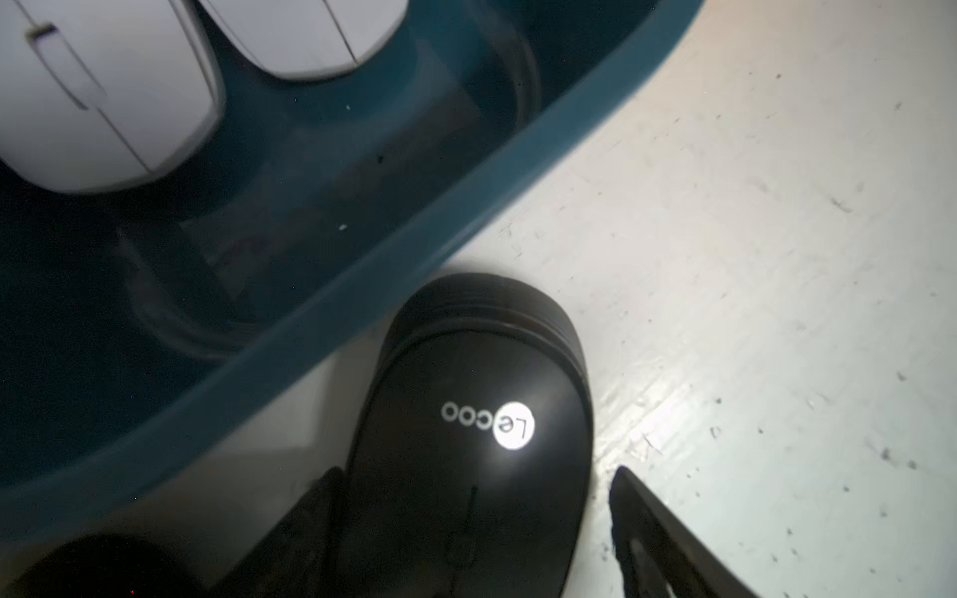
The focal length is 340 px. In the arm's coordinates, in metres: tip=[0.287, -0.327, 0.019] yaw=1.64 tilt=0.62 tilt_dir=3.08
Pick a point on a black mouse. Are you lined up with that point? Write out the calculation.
Black mouse: at (476, 439)
Where the gripper would land, going straight down: (474, 474)
Offset right in the picture ≈ -0.002 m
Offset up in the picture ≈ 0.017 m
Picture right, in the arm's axes = (cos(yaw), sin(yaw)) = (cos(1.64), sin(1.64)) = (-0.069, 0.998)
Picture up, in the arm's axes = (-sin(yaw), cos(yaw)) = (-0.998, -0.069)
Move = offset right × picture right + offset up × picture up = -0.002 × (-0.069, 0.998) + 0.017 × (-0.998, -0.069) = (-0.017, -0.003) m
Target = tip + move = (0.287, -0.327) + (-0.017, -0.003) = (0.270, -0.330) m
Distance to move = √((-0.017)² + (-0.003)²) = 0.017 m
Lined up (within 0.02 m)? 0.017 < 0.02, so yes
